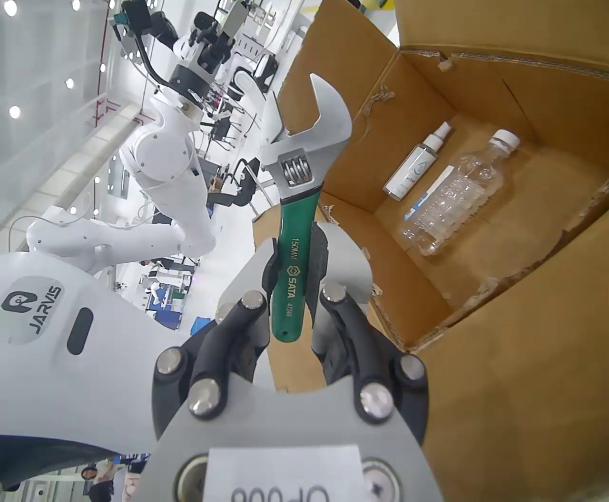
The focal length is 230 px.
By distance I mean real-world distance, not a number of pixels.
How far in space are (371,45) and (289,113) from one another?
5.34 inches

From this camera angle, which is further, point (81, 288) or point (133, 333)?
point (133, 333)

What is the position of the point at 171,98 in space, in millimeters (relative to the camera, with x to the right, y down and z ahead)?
(-181, -217, 326)

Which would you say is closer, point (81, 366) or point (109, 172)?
point (81, 366)

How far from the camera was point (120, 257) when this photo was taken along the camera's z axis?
1.661 ft

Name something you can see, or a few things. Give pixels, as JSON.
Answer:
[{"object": "adjustable wrench", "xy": [294, 227]}]

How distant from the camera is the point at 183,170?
0.387 metres

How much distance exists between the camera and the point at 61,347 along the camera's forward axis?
25.7cm

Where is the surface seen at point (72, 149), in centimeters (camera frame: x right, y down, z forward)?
(-476.1, -205.7, 461.8)

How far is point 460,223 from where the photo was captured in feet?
0.973

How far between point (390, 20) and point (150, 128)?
2082 mm

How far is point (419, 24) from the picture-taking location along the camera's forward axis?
9.17 inches

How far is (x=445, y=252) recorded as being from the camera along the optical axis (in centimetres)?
32.4

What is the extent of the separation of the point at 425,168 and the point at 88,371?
0.569 metres

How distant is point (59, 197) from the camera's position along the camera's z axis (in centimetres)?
404.3

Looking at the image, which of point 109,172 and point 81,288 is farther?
point 109,172

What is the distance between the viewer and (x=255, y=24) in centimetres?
355.6

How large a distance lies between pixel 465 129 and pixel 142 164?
499 millimetres
